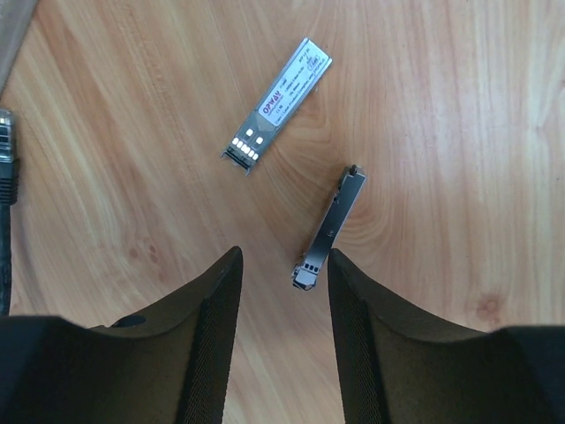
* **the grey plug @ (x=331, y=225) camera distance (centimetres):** 14
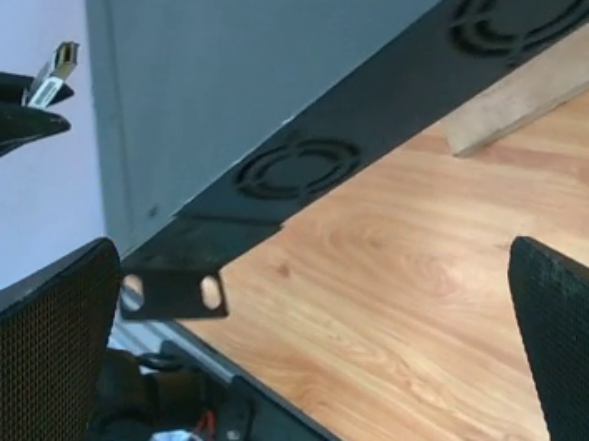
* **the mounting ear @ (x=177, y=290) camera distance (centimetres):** 23
